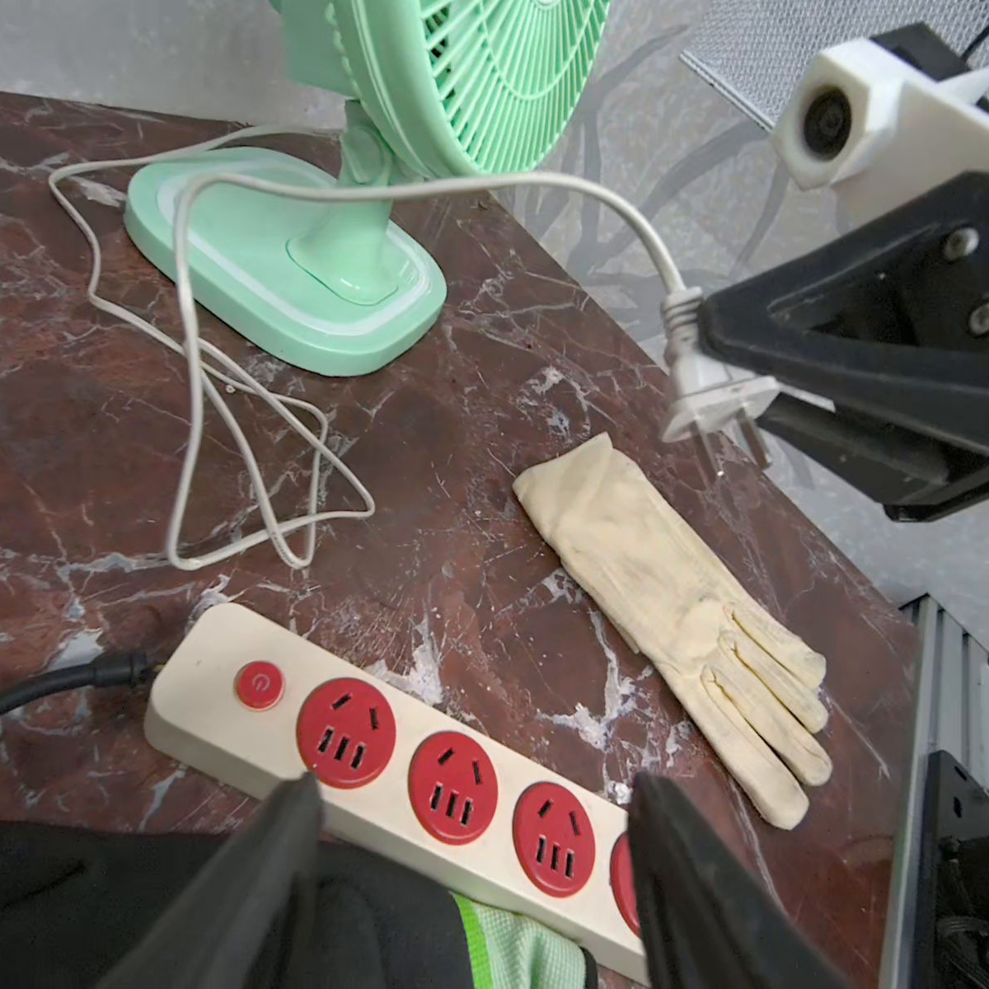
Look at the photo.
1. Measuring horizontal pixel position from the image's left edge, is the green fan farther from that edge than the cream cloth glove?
no
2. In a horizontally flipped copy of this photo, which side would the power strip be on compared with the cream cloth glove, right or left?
right
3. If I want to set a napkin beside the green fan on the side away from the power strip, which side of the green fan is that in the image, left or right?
right
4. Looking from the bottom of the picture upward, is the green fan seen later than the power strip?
yes
